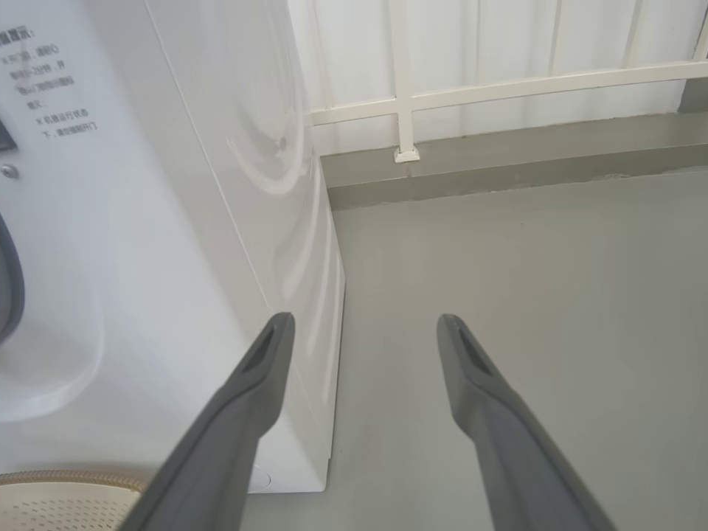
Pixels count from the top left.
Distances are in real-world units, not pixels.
Operator: How far from the spot at pixel (85,18) is the spot at pixel (81,153)? Reply in plain English.
Robot: A string stretched from the spot at pixel (81,153) to the spot at pixel (85,18) would measure 60 millimeters.
Operator: Is the spot at pixel (667,414) more distant from the camera than 800 millimeters?
Robot: nope
Operator: Compute the depth difference, the spot at pixel (254,234) minus the spot at pixel (85,18). Reply in plain English.
Robot: The depth gap between the spot at pixel (85,18) and the farther spot at pixel (254,234) is 148 millimeters.
Operator: Report the depth value at the spot at pixel (498,119). Reply in plain English.
Robot: The spot at pixel (498,119) sits 1140 millimeters from the camera.
Operator: Is the separation between the spot at pixel (389,404) and the camera under 1000 millimeters?
Robot: yep
Operator: Compare the depth of the spot at pixel (81,153) and the spot at pixel (313,29). Which is farther? Reply in plain English.
Robot: Ranking the spot at pixel (81,153) and the spot at pixel (313,29) by depth, the farther comes out as the spot at pixel (313,29).
Operator: distance the spot at pixel (313,29) and the spot at pixel (667,414)
Reply in plain English.
Robot: The straight-line distance between the spot at pixel (313,29) and the spot at pixel (667,414) is 1092 millimeters.
Operator: How far do you reckon the spot at pixel (389,404) is from the spot at pixel (498,119)? Reply in plain English.
Robot: A straight line from the spot at pixel (389,404) to the spot at pixel (498,119) would be 970 millimeters long.
